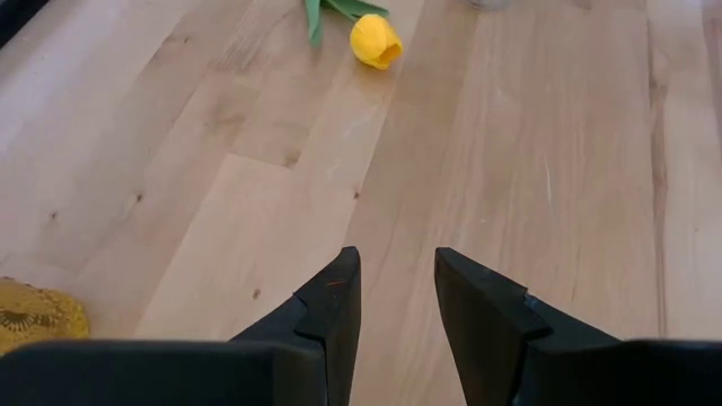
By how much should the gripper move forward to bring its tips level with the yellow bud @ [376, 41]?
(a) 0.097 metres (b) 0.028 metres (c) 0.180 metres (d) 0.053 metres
(c) 0.180 metres
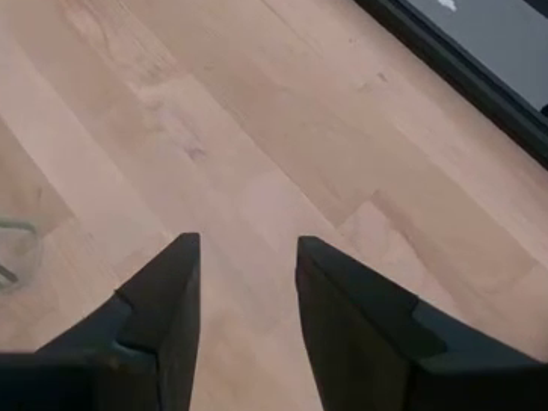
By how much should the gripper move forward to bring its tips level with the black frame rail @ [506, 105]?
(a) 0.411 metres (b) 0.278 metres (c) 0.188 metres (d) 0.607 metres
(b) 0.278 metres
